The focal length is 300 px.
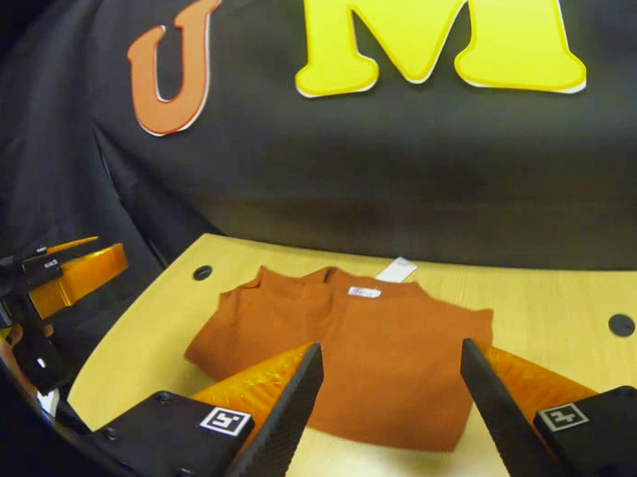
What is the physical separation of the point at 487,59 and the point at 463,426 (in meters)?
0.479

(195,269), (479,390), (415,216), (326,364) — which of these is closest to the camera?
(479,390)

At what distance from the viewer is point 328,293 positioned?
0.492 m

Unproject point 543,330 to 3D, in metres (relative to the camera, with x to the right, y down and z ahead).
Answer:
(0.324, 0.168, 0.321)

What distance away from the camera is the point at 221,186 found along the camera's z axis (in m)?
0.529

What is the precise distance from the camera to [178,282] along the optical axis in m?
0.634

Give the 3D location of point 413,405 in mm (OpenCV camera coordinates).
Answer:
(96, 228, 280)

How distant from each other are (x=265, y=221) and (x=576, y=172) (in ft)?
1.764

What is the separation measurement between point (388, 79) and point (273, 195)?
29.3cm

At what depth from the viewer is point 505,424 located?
6.6 centimetres

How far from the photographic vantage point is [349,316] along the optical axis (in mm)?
447

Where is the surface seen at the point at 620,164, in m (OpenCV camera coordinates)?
(0.361, -0.103, 0.200)

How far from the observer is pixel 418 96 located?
0.906 ft

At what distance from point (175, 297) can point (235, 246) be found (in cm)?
20.6

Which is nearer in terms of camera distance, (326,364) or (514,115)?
(514,115)

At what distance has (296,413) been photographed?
0.320 feet

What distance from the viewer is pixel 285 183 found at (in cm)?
46.3

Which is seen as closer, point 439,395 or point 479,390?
point 479,390

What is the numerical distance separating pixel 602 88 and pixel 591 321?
395 millimetres

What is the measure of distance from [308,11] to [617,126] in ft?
1.333

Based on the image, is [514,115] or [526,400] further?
[514,115]

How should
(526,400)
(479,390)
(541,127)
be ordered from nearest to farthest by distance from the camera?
(526,400)
(479,390)
(541,127)

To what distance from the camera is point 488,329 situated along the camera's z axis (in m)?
0.360
